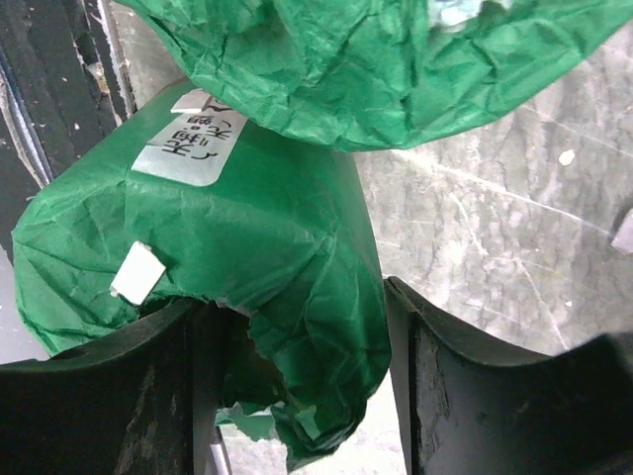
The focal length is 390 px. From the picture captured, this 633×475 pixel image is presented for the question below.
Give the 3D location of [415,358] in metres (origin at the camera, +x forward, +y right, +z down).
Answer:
(0.088, 0.021, 0.028)

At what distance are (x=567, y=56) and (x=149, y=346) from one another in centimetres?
9.8

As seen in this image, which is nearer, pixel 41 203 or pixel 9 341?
pixel 41 203

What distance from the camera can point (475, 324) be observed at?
0.255 meters

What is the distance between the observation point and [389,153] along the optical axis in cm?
20.4

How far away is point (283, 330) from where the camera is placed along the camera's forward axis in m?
0.104

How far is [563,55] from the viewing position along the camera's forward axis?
70 mm

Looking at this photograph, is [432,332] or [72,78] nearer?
[432,332]

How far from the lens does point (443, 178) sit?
20.8 centimetres

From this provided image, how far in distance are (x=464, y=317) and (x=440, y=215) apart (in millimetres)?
78

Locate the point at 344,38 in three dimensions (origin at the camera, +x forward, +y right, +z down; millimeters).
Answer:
(62, 3, -31)

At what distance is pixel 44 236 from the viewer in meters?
0.103

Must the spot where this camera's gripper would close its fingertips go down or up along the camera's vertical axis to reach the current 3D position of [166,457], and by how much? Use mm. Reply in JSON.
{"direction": "down", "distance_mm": 32}

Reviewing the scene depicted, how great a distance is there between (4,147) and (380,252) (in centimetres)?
22.4

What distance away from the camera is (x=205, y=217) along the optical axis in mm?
97

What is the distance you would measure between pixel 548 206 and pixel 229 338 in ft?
0.589

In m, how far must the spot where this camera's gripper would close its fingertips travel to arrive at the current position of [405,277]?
0.107

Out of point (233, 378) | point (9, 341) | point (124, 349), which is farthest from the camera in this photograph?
point (9, 341)

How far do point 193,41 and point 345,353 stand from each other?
0.083 m

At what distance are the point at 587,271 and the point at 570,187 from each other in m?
0.058

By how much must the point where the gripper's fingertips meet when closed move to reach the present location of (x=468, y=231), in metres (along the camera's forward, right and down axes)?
(0.072, 0.085, -0.019)

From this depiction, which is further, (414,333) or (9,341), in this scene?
(9,341)

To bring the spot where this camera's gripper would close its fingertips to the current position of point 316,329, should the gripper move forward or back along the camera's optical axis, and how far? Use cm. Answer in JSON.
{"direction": "back", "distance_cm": 4.6}

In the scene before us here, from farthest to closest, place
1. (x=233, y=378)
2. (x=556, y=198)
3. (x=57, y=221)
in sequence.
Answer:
(x=556, y=198)
(x=233, y=378)
(x=57, y=221)

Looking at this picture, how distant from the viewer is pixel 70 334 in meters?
0.112

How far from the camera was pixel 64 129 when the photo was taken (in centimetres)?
21.2

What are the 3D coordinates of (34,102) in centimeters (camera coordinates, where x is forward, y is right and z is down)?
(20.6, -15.5, -7.1)
